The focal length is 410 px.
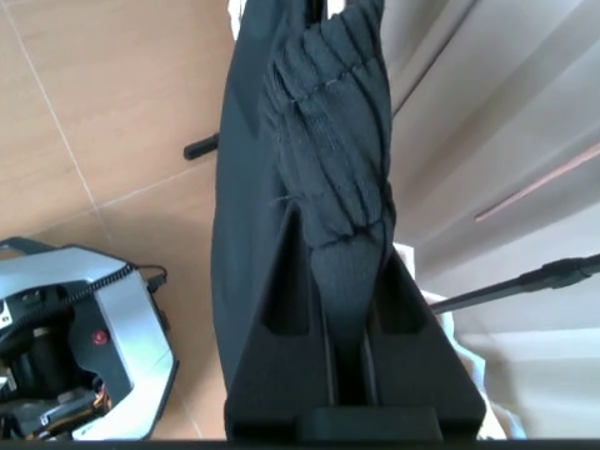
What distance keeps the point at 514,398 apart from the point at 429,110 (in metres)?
0.892

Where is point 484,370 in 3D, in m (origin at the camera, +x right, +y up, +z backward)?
(0.587, -0.464, -1.268)

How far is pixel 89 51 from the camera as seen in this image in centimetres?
137.5

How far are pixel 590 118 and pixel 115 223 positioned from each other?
1.189m

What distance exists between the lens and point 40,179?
1.187 metres

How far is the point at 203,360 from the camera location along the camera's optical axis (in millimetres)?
1138

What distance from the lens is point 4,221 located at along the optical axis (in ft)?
3.678

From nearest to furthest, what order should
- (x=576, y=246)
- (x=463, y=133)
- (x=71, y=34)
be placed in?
1. (x=576, y=246)
2. (x=463, y=133)
3. (x=71, y=34)

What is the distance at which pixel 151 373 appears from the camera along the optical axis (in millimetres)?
876

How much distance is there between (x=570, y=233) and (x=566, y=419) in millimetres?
584

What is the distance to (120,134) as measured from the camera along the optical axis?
51.26 inches

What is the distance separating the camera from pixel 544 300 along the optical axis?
3.101ft

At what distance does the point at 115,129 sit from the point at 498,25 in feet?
3.682

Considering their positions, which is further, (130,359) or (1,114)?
(1,114)

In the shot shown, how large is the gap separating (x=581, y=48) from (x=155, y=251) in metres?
1.112

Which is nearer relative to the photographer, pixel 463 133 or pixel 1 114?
pixel 463 133

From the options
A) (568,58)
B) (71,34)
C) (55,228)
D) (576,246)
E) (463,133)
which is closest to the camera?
(568,58)

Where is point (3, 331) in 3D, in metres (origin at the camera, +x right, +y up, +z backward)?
(-0.648, -0.234, -0.860)

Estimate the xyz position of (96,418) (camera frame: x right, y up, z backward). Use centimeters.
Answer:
(-47.2, -44.9, -91.8)

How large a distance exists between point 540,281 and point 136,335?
792 millimetres

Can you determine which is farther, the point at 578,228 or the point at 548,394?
the point at 548,394

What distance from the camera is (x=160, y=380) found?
0.876m

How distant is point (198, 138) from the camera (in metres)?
1.371
